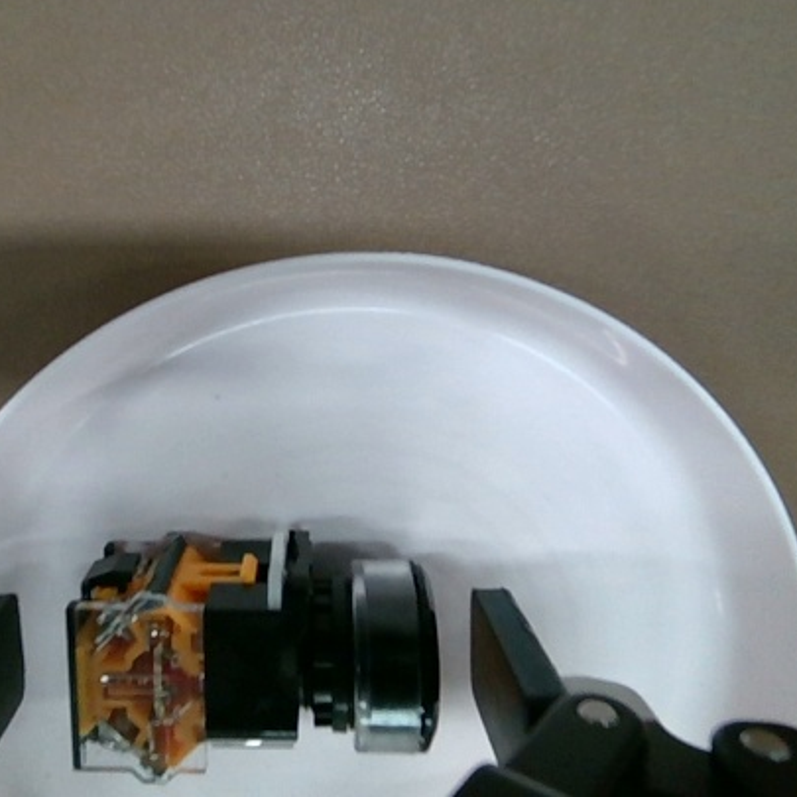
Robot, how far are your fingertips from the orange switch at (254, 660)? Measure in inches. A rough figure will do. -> 1 in
